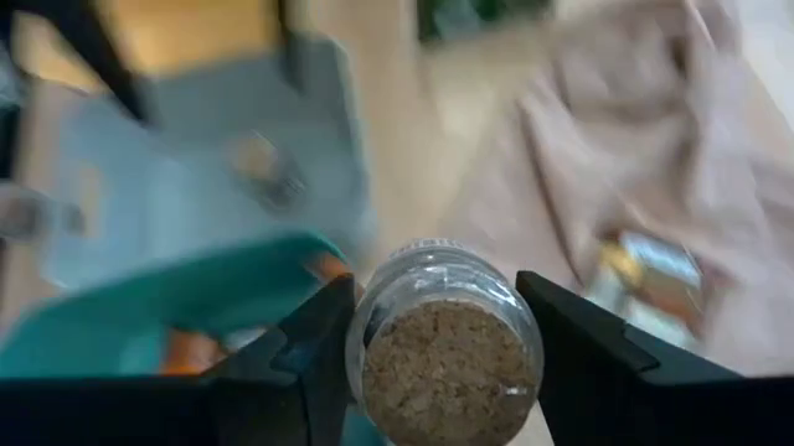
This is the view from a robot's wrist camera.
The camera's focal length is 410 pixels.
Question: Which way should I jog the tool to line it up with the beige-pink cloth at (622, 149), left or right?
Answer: right

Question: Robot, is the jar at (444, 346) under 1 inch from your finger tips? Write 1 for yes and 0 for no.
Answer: 0

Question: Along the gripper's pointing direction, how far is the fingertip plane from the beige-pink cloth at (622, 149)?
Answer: 7.1 inches

